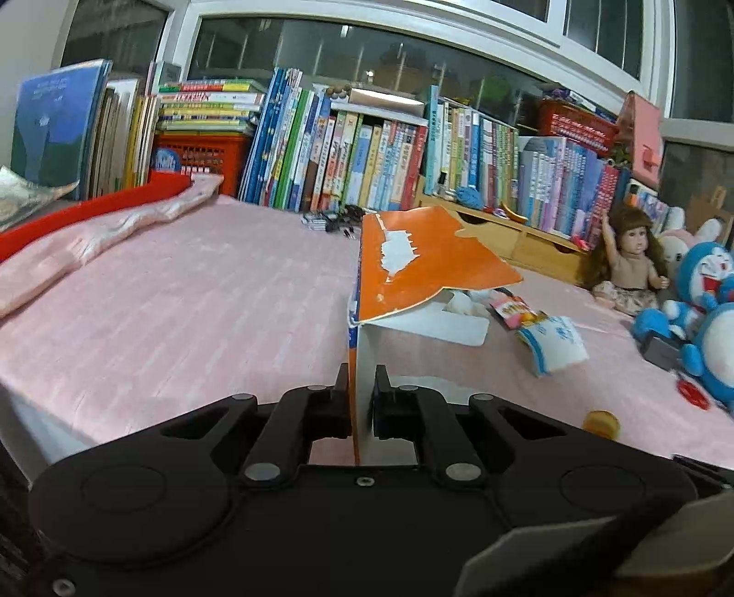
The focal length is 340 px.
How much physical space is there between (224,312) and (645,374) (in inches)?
21.07

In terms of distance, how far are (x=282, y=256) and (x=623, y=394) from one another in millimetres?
453

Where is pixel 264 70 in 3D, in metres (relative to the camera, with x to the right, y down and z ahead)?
(-0.298, -0.652, 0.844)

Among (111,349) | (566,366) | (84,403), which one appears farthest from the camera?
(566,366)

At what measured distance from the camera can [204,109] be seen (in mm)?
591

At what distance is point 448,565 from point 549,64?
1044 mm

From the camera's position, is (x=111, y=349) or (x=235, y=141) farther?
(x=235, y=141)

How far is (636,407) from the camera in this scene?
0.275m

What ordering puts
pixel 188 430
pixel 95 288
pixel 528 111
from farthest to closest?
pixel 528 111 → pixel 95 288 → pixel 188 430

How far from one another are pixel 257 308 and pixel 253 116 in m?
0.494

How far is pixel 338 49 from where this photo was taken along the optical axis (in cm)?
80.9

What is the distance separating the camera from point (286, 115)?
2.039ft

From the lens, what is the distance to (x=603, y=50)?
2.214 feet

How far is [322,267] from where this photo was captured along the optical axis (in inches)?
16.85

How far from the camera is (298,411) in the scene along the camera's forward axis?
8.6cm

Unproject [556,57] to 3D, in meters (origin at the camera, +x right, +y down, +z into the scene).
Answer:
(0.523, -0.631, 0.665)

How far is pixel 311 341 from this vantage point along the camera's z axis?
27.9cm

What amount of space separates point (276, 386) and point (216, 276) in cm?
17.4

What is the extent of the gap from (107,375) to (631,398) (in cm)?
49.5

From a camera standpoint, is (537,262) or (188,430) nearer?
(188,430)

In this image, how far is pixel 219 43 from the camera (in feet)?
2.583

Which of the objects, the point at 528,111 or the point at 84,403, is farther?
the point at 528,111

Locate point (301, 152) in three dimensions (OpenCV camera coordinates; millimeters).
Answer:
(-132, -285, 670)
